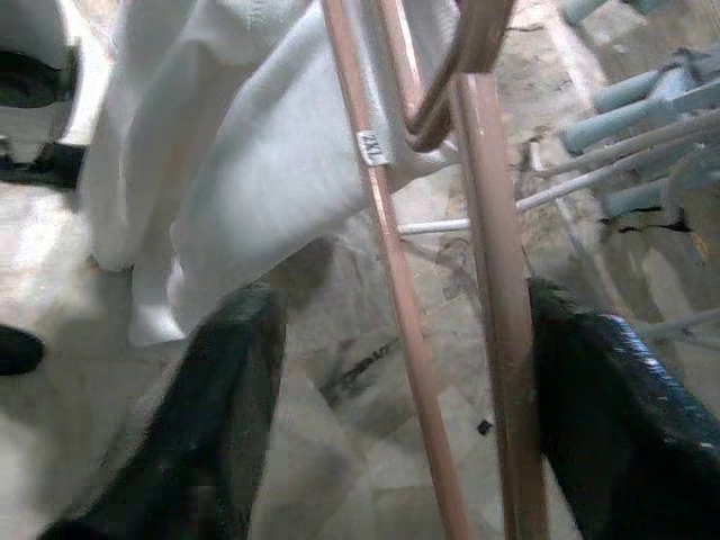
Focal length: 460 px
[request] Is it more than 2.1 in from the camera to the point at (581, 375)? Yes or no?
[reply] Yes
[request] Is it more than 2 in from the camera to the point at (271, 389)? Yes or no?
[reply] Yes
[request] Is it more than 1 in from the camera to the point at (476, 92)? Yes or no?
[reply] Yes
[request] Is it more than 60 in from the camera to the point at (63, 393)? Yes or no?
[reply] No
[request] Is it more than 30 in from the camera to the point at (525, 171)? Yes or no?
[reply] Yes
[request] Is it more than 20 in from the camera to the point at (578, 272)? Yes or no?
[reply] Yes
